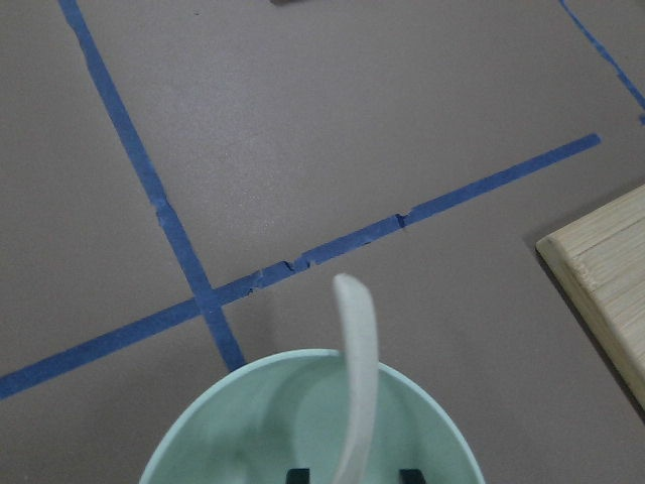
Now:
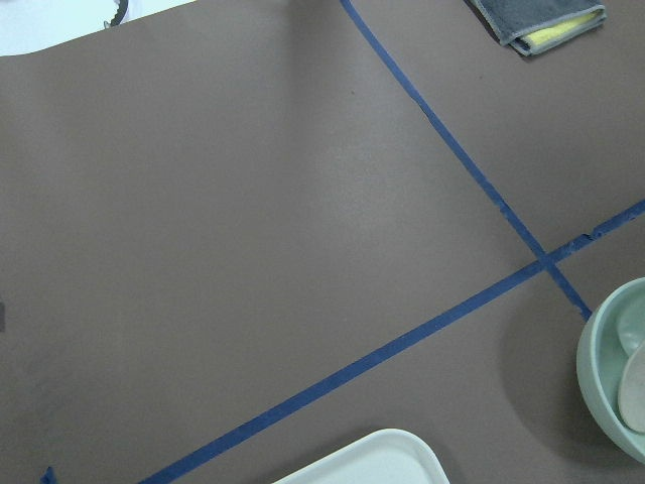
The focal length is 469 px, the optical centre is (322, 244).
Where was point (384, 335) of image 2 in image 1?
out of view
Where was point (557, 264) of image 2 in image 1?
[225, 307]
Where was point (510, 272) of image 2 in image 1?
[138, 316]
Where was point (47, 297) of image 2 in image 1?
out of view
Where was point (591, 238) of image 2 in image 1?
[292, 269]
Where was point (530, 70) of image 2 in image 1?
[273, 16]
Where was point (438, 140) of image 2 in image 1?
[90, 94]
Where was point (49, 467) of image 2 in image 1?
out of view
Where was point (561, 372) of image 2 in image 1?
out of view
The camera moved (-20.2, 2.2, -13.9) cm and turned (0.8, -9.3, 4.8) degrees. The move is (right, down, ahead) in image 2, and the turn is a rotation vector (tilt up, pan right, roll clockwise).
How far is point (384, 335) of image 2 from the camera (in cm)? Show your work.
Same point in image 1: out of view, so can't triangulate
Depth: about 35.6 cm
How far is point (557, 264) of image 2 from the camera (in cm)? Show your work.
Same point in image 1: (225, 307)
Lens distortion: small
With the camera's turn undone = (225, 307) rotated by (-0.8, 9.3, -4.8) degrees = (308, 317)
Parallax in x = 308 - 557 = -249 px
Pixels from centre = 308 - 322 = -14 px
Depth = (focal length * move right - pixels from centre * move ahead) / parallax = (469 * (-20.2) - (-14) * (-13.9)) / (-249) = (-9473.8 - 194.6) / (-249) = -9668.4 / (-249) = 38.8 cm
